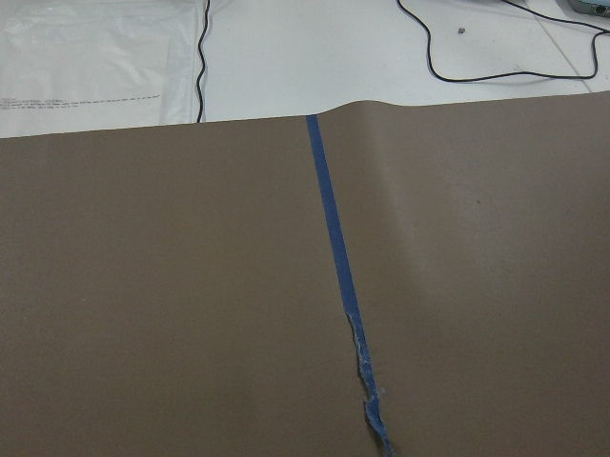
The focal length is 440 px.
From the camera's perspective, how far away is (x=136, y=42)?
633 millimetres

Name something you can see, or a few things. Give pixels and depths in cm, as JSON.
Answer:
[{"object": "frayed tape strip", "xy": [373, 407], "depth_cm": 27.0}]

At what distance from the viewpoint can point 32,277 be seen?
314 millimetres

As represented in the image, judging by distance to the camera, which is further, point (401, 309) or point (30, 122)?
point (30, 122)

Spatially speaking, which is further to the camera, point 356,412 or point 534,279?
point 534,279

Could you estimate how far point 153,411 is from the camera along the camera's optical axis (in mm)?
267

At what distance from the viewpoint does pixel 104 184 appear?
0.36m

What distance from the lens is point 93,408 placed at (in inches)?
10.50

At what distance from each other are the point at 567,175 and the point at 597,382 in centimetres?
17.7

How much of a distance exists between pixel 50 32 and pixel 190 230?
504 mm

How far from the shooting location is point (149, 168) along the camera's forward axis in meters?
0.37

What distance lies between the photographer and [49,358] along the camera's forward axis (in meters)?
0.28

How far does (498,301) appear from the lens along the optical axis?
1.021 ft

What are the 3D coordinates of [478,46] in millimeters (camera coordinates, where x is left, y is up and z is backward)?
(-256, 274, -654)

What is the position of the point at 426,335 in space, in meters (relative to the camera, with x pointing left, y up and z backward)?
(-0.081, -0.070, -0.296)

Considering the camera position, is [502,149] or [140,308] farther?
[502,149]

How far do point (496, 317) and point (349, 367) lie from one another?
109mm

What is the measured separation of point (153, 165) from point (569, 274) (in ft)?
1.10
